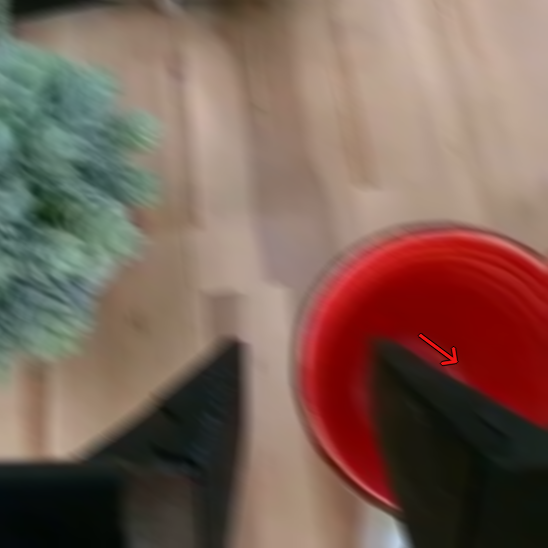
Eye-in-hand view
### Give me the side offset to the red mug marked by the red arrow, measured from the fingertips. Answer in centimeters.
Should be 5.9 cm right.

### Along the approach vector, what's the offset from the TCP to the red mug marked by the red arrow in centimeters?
6.1 cm from the fingertips.

